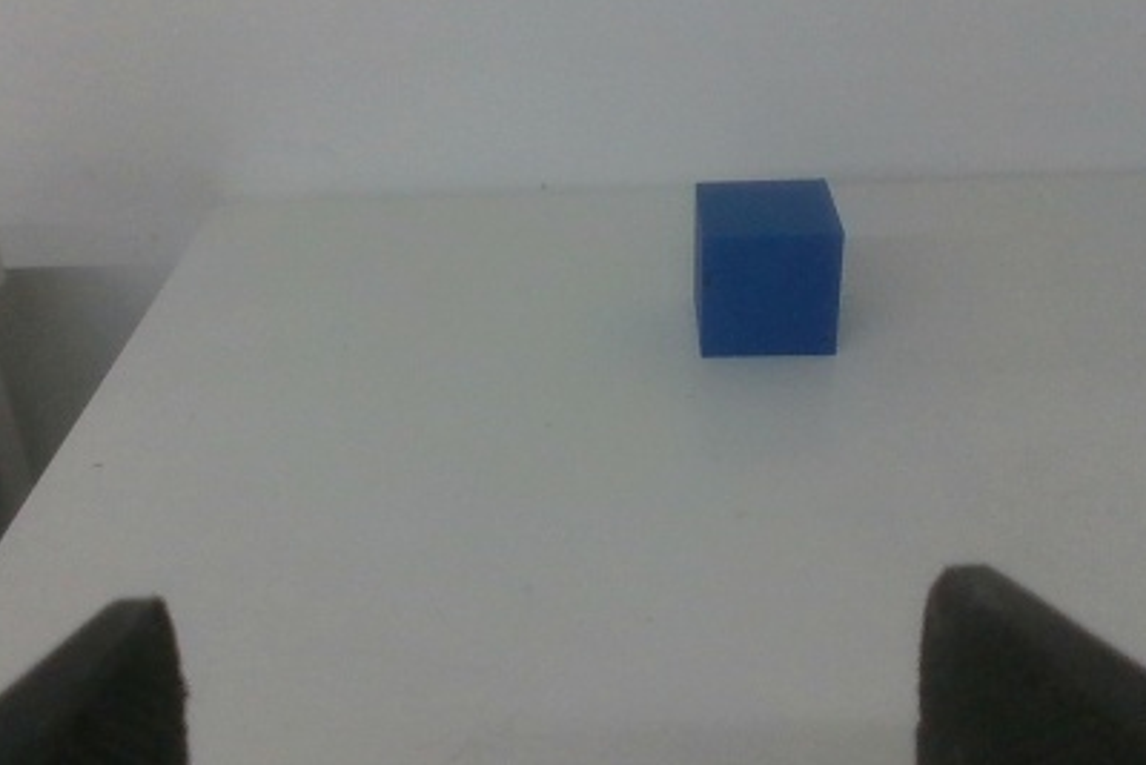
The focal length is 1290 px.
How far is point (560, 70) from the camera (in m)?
0.599
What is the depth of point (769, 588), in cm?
37.2
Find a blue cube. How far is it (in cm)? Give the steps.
Pixel: (769, 227)
Opposite edges: (770, 181), (770, 353)
Apparent span = 353 − 181 = 172 px
Real span ≈ 6.5 cm
Depth = focal length × real span ÷ apparent span = 1290 × 6.5 ÷ 172 = 48.8 cm
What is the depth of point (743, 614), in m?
0.363
